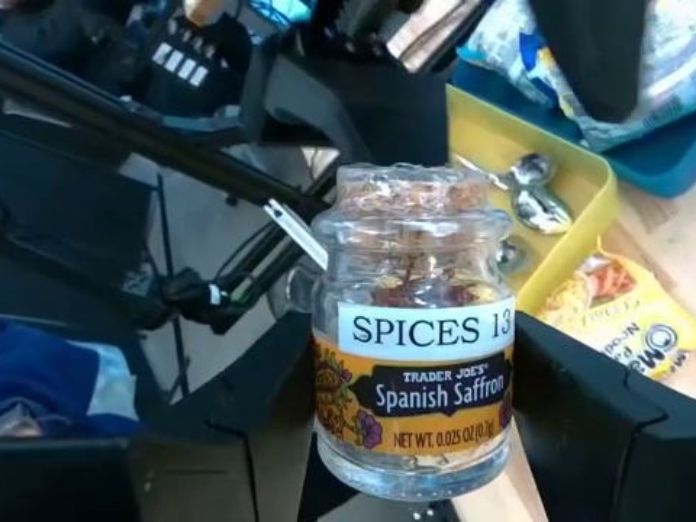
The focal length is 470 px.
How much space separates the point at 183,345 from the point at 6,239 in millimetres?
2170

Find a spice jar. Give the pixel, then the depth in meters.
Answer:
(412,341), 0.076 meters

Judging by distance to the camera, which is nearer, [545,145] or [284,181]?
[545,145]

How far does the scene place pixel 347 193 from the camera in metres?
0.09

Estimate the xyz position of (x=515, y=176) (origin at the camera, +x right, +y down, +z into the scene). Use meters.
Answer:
(0.170, -0.086, 0.467)

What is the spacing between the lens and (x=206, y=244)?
270.7 cm

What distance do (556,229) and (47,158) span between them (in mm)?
3264

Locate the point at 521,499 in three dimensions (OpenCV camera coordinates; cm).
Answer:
(15.0, 20.6, 39.8)

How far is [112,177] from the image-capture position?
318.7cm

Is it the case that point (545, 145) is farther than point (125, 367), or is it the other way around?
point (125, 367)

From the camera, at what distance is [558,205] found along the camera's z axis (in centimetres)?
43.5

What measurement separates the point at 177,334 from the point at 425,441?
2.81 m

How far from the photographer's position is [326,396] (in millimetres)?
87

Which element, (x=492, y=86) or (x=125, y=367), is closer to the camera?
(x=492, y=86)

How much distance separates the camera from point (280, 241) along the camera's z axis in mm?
725

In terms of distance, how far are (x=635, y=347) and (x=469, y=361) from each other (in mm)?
316

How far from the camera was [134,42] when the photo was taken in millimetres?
1550

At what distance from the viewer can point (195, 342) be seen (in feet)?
8.29
